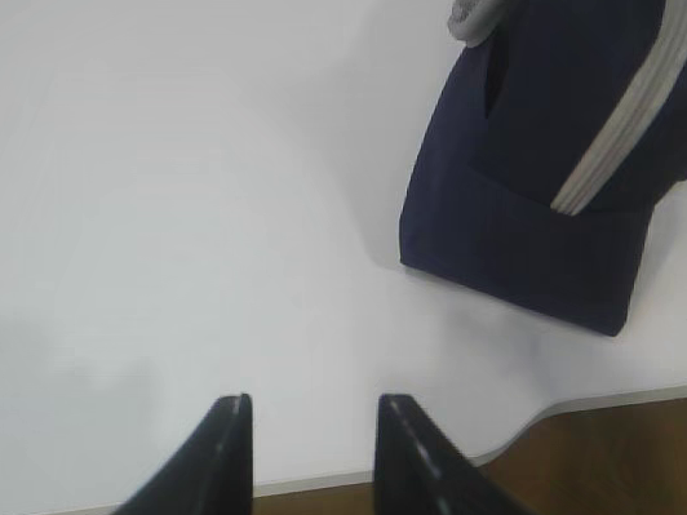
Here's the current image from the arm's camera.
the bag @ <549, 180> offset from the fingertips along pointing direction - 7.5in
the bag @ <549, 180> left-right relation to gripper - right
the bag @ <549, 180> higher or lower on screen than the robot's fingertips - higher
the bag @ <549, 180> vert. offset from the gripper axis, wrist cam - up 0.3in
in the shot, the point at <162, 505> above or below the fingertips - below
